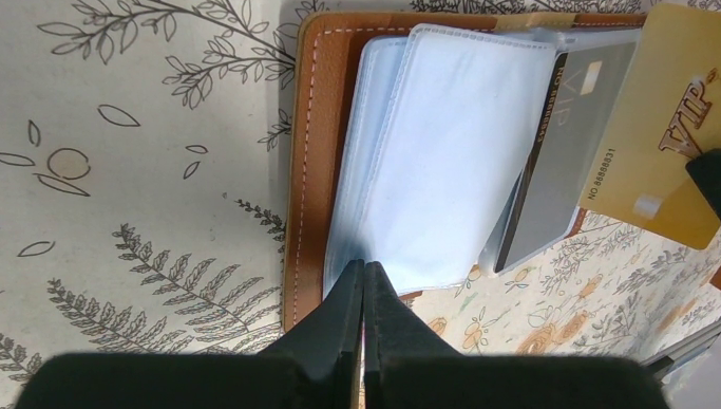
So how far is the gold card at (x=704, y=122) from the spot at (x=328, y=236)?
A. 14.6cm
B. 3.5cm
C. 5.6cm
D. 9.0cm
A.
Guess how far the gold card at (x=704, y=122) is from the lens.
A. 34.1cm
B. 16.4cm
B.
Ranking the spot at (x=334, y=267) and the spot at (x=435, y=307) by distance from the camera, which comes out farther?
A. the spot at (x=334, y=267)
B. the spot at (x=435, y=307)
B.
